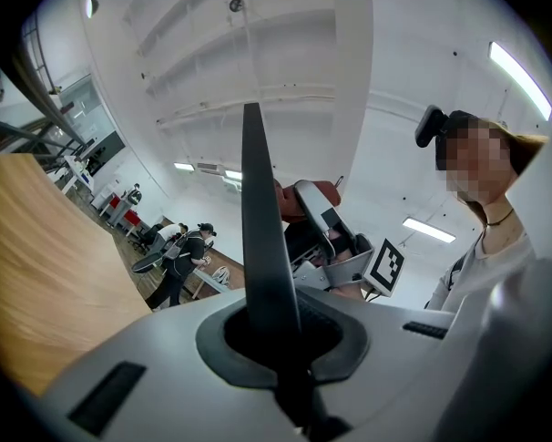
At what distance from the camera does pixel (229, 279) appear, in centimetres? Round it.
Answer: Its depth is about 337 centimetres.
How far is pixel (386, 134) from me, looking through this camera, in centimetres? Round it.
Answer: It's roughly 161 centimetres from the lens.
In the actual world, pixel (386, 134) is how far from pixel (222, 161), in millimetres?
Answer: That's roughly 4041 millimetres.
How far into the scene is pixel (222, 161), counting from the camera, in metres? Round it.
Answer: Looks like 3.83 metres.
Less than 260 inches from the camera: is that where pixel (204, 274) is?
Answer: Yep.
